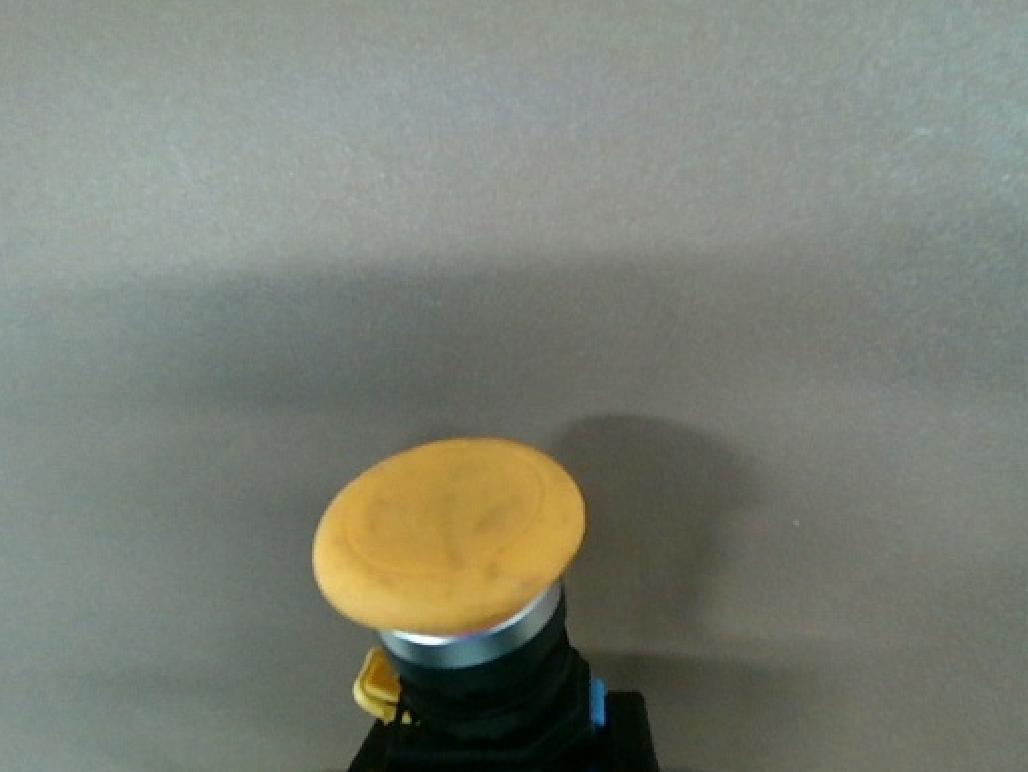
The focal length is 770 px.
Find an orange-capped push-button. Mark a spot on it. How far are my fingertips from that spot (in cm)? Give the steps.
Where the fingertips would meet: pixel (514, 731), depth ≈ 16.4 cm
Orange-capped push-button: pixel (438, 542), depth ≈ 11.1 cm
Ahead = object depth - fingertip depth = 11.1 - 16.4 = -5.3 cm
Right of the fingertips ≈ -0.7 cm
Down from the fingertips ≈ -4.7 cm
Distance = sqrt(ahead^2 + right^2 + down^2) = sqrt((-5.3)^2 + (-0.7)^2 + (-4.7)^2) = 7.1 cm
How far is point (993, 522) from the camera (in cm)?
14.5
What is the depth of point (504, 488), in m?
0.118
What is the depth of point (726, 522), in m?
0.158
